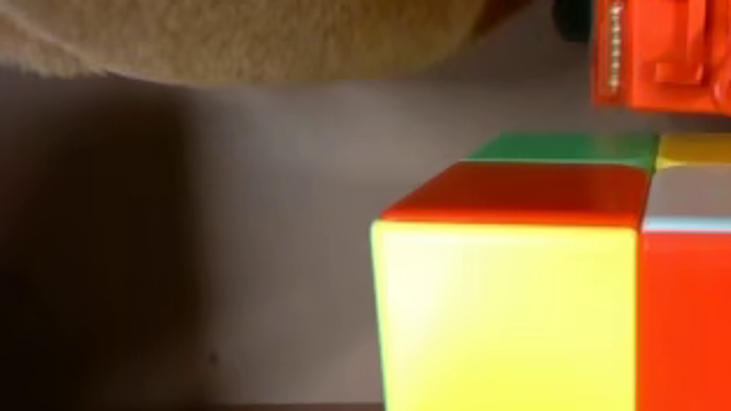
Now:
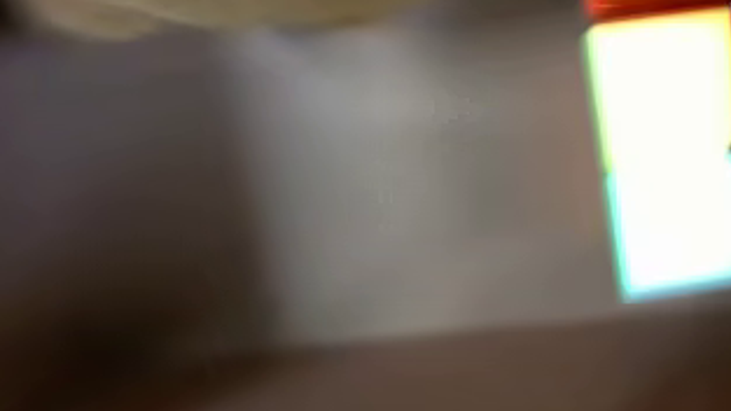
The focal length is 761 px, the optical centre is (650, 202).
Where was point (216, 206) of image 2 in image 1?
[166, 258]
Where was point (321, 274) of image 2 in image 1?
[276, 339]
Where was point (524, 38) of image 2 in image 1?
[520, 109]
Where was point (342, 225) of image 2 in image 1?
[304, 289]
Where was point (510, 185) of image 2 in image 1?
hidden
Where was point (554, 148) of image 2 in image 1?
hidden
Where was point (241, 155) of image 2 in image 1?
[200, 205]
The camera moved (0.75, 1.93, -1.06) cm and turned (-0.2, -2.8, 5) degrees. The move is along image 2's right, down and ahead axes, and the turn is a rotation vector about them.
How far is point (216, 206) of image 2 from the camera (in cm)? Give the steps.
Match in image 1: (166, 258)
Lens distortion: small
With the camera's turn undone = (166, 258) rotated by (0.2, 2.8, -5) degrees = (223, 293)
Disparity in y = 293 − 206 = 87 px
Pixels from centre = 293 − 202 = 91 px
Depth = (focal length × move down − pixels from centre × move ahead) ÷ disparity = (761 × 1.93 − 91 × (-1.06)) ÷ 87 = (1468.73 − (-96.46)) ÷ 87 = 1565.19 ÷ 87 = 18.0 cm
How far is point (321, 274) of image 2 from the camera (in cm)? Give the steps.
Match in image 1: (276, 339)
Lens distortion: small
With the camera's turn undone = (276, 339) rotated by (0.2, 2.8, -5) degrees = (334, 363)
Disparity in y = 363 − 274 = 89 px
Pixels from centre = 363 − 202 = 161 px
Depth = (focal length × move down − pixels from centre × move ahead) ÷ disparity = (761 × 1.93 − 161 × (-1.06)) ÷ 89 = (1468.73 − (-170.66)) ÷ 89 = 1639.39 ÷ 89 = 18.4 cm
